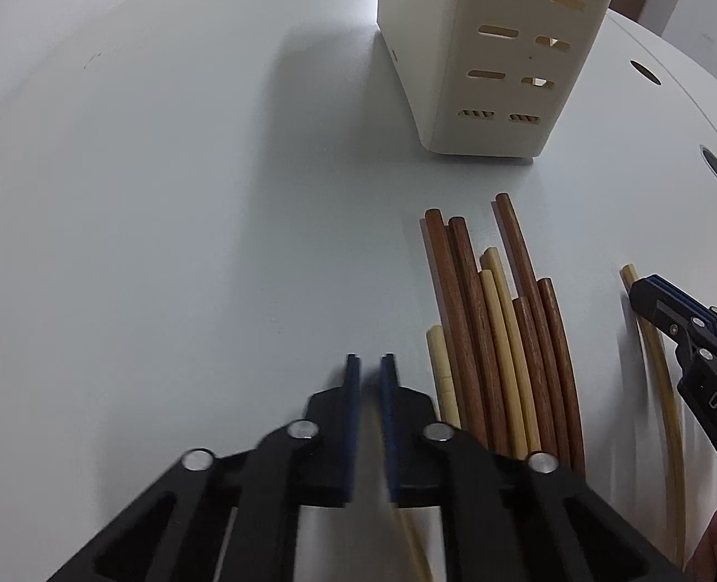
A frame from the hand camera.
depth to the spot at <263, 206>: 134 millimeters.
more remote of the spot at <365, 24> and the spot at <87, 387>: The spot at <365, 24>.
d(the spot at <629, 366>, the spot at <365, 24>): 299 millimeters.
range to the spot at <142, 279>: 119 millimeters.
